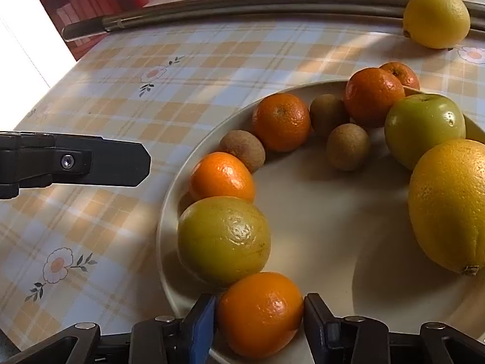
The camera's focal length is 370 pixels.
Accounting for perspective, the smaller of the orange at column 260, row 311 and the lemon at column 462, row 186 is the orange.
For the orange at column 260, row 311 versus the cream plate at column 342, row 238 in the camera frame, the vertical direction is down.
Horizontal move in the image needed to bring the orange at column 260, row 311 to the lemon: right.
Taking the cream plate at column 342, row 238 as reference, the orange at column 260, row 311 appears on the left side in the photo.
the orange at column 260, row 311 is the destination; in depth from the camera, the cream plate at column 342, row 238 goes closer
